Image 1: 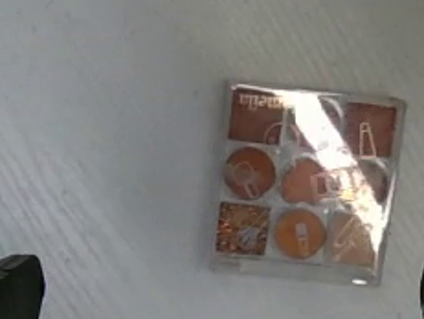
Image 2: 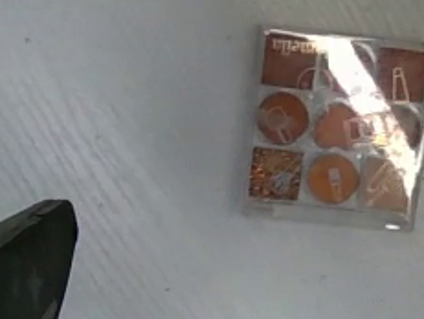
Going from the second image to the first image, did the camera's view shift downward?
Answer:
no
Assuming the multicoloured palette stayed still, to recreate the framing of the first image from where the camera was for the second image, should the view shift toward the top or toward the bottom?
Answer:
toward the top
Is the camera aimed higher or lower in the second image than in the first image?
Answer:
lower
